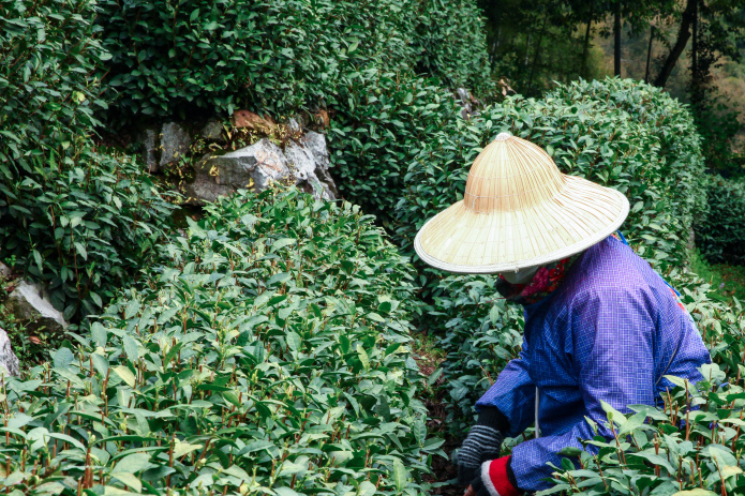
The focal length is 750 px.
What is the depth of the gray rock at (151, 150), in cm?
584.0
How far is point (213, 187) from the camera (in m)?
5.770
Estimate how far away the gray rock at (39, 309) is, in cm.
407.8
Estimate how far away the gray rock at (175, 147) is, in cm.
584.8
